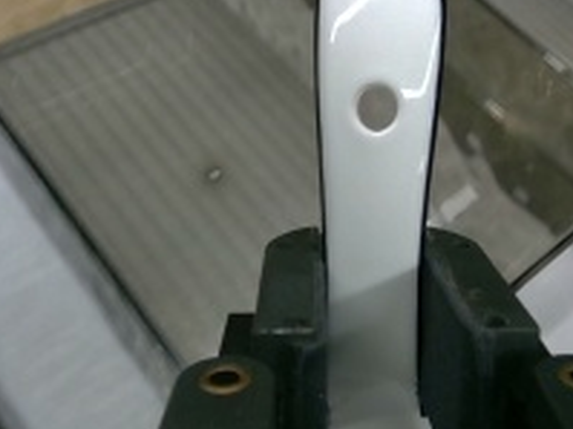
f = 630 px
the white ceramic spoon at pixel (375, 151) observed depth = 80 millimeters.
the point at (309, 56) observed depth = 319 millimeters.
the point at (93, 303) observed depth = 257 millimeters.
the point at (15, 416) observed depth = 231 millimeters.
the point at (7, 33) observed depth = 323 millimeters.
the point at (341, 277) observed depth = 85 millimeters.
